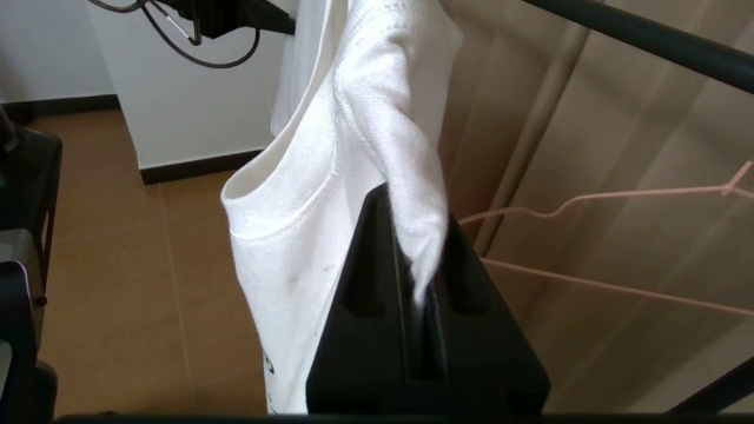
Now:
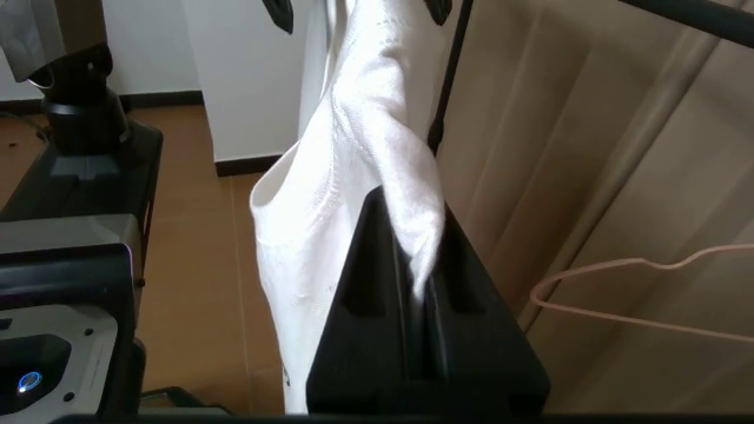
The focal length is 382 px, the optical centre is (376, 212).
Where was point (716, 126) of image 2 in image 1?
[602, 105]
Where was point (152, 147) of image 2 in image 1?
[48, 156]
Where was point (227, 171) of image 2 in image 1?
[155, 178]
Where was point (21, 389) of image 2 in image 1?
out of view
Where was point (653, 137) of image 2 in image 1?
[553, 117]
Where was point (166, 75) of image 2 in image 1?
[72, 79]
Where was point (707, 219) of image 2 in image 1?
[602, 189]
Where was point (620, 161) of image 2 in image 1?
[528, 142]
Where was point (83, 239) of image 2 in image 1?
out of view
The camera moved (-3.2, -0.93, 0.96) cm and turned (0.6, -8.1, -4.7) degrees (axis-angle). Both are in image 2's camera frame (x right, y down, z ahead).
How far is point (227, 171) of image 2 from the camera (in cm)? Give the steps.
Same point in image 1: (155, 178)
Lens distortion: small
Without the rotation = (155, 178) rotated by (-0.6, 8.1, 4.7) degrees = (225, 169)
Shift in x = 225 - 227 = -2 px, too small to triangulate
Depth ≈ 208.2 cm
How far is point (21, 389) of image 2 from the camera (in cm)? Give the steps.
Same point in image 1: out of view, so can't triangulate
Depth ≈ 32.4 cm
